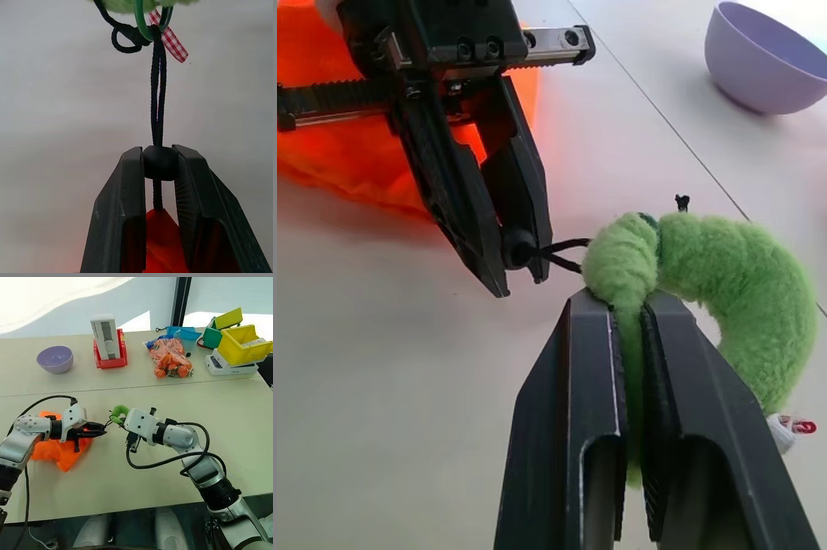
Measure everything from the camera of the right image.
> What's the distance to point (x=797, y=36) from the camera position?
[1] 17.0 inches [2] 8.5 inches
[1] 17.0 inches
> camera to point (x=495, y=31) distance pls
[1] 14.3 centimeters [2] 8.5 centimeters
[1] 14.3 centimeters
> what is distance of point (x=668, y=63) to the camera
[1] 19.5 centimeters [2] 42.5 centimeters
[2] 42.5 centimeters
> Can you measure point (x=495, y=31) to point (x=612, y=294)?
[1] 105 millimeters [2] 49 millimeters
[1] 105 millimeters
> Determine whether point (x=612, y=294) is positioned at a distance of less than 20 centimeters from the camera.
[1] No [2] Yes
[2] Yes
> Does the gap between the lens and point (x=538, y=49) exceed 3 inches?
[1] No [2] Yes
[2] Yes
